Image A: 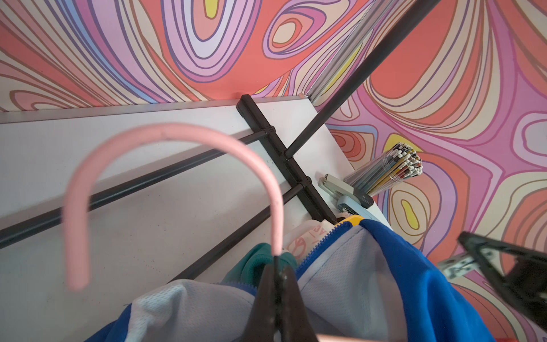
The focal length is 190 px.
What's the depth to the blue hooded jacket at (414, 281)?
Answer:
The depth is 12.9 cm.
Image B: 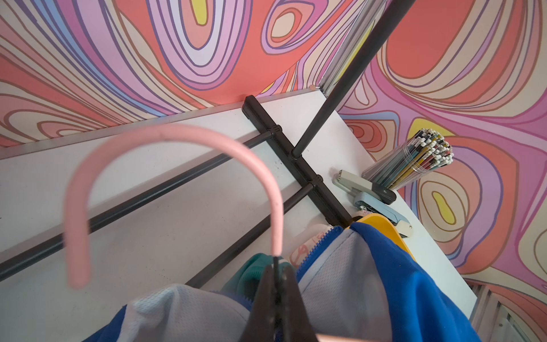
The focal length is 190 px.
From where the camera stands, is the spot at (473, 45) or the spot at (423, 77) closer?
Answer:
The spot at (473, 45) is the nearer one.
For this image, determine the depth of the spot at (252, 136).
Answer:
49.1 cm.
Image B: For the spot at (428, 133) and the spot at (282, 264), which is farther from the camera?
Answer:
The spot at (428, 133) is the more distant one.
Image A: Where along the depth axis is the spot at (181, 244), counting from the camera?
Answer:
31.9 cm.
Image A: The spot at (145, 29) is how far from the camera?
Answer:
Around 32.3 cm.
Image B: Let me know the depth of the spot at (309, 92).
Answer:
67.6 cm.
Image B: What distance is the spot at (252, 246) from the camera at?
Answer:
That's 36.4 cm.
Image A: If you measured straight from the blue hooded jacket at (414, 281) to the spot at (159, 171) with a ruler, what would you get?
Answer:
About 35.7 cm.
